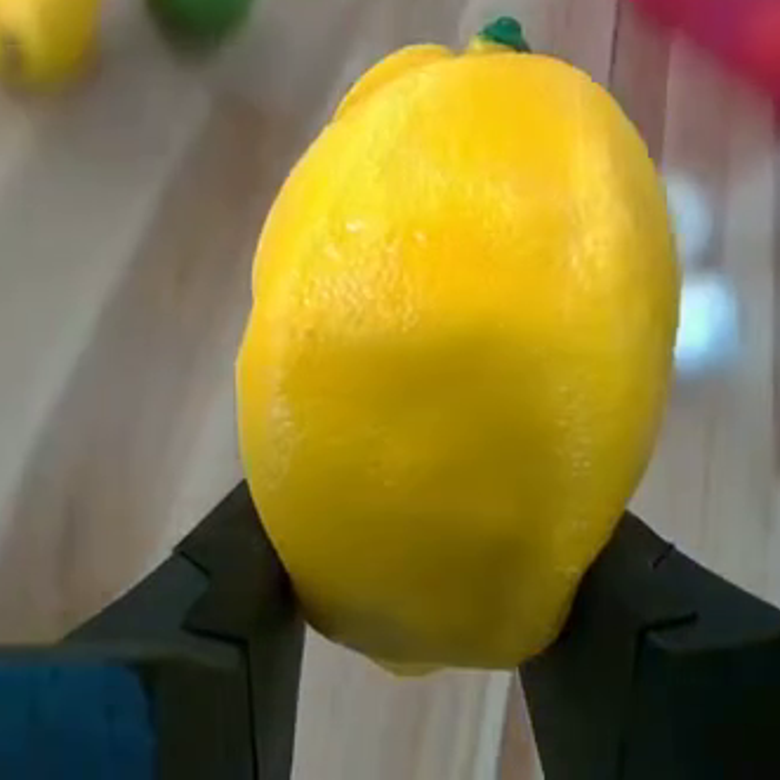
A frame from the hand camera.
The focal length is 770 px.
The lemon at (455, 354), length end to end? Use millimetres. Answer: 62 millimetres
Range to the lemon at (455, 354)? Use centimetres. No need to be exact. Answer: 7 centimetres
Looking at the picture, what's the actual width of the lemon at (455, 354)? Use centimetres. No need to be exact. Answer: 4 centimetres
